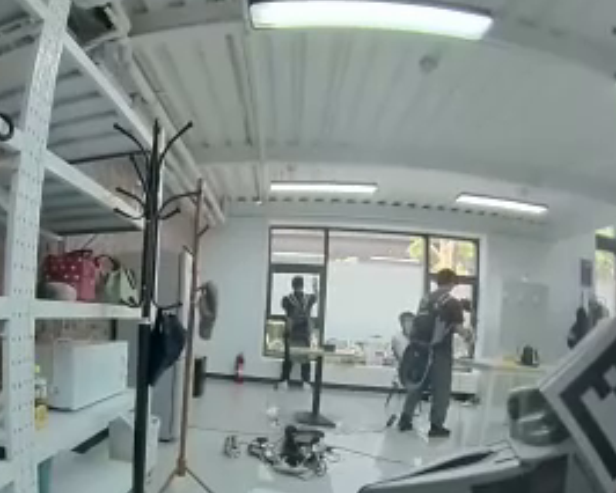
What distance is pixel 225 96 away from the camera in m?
3.009

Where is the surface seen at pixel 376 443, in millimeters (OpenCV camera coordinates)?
(691, 1643, 2838)

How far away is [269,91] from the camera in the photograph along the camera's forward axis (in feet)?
9.872

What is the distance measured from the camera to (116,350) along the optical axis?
1.311m

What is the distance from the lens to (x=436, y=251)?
5917mm

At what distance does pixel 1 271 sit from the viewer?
1188 mm

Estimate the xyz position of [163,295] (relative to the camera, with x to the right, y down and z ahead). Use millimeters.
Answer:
(-1037, 325, 2397)

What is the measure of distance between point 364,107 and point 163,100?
5.655 ft

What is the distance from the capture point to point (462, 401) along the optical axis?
17.091 feet

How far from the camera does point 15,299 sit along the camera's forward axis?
62.0 cm

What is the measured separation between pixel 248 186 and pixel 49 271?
396.6cm

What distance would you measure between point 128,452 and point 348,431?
2.237 metres

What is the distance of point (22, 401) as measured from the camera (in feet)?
1.935

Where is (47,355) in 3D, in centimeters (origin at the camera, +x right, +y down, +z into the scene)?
(-90.6, 34.8, 95.5)

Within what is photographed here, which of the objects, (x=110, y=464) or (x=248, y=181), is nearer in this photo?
(x=110, y=464)

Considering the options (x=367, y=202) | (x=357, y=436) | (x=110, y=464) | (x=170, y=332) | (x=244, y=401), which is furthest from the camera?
(x=367, y=202)

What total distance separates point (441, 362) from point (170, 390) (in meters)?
2.632

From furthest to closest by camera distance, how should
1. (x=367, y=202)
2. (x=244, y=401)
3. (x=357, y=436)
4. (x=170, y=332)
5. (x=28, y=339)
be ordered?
(x=367, y=202), (x=244, y=401), (x=357, y=436), (x=170, y=332), (x=28, y=339)

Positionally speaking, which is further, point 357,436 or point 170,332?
point 357,436

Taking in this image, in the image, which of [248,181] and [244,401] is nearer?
[244,401]

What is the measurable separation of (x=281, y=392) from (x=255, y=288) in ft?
5.178

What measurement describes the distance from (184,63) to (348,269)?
3.819 m

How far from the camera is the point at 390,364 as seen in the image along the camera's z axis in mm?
5403
